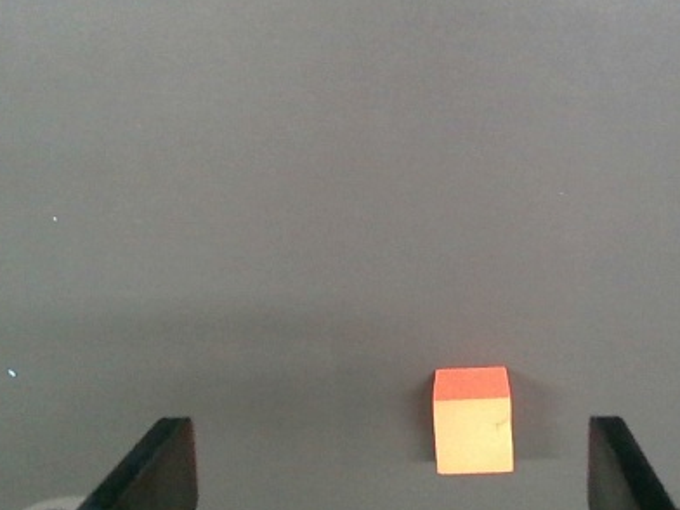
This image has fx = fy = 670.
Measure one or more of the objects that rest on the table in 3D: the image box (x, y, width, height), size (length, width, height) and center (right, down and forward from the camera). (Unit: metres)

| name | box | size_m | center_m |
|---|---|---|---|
| orange cube | [434, 366, 79, 109] | [0.071, 0.059, 0.053] | [0.109, 0.132, 0.554] |

